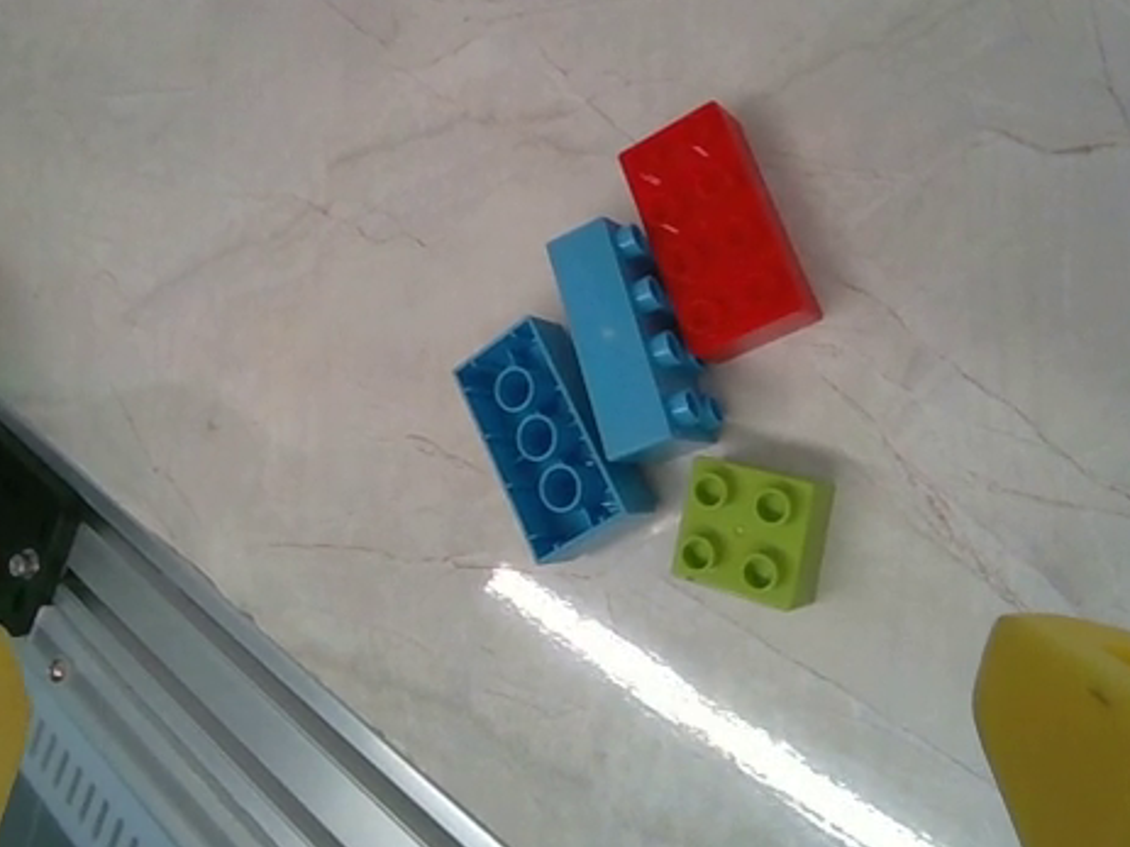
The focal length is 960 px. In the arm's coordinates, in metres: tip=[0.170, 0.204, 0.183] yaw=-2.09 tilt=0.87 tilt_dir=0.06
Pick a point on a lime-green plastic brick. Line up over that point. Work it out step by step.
Lime-green plastic brick: at (750, 535)
Where the gripper would land: (881, 584)
Offset right in the image ≈ -0.026 m
Offset up in the image ≈ 0.012 m
Image right, in the arm's axes = (cos(yaw), sin(yaw)) = (cos(-2.09), sin(-2.09)) = (-0.496, -0.868)
Image up, in the arm's axes = (-sin(yaw), cos(yaw)) = (0.868, -0.496)
Move = offset right × image right + offset up × image up = -0.026 × (-0.496, -0.868) + 0.012 × (0.868, -0.496) = (0.023, 0.017) m
Goal = tip + move = (0.170, 0.204) + (0.023, 0.017) = (0.193, 0.221) m
Length of the move = √(0.023² + 0.017²) = 0.029 m
Lined up before moving (within 0.02 m)? 0.029 ≥ 0.02, so no
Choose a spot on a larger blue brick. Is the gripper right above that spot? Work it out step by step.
Larger blue brick: at (572, 499)
Where the gripper would land: (881, 584)
Offset right in the image ≈ -0.078 m
Offset up in the image ≈ 0.022 m
Image right, in the arm's axes = (cos(yaw), sin(yaw)) = (cos(-2.09), sin(-2.09)) = (-0.496, -0.868)
Image up, in the arm's axes = (-sin(yaw), cos(yaw)) = (0.868, -0.496)
Move = offset right × image right + offset up × image up = -0.078 × (-0.496, -0.868) + 0.022 × (0.868, -0.496) = (0.058, 0.057) m
Goal = tip + move = (0.170, 0.204) + (0.058, 0.057) = (0.228, 0.261) m
Length of the move = √(0.058² + 0.057²) = 0.081 m
Lined up (within 0.02 m)? 0.081 ≥ 0.02, so no
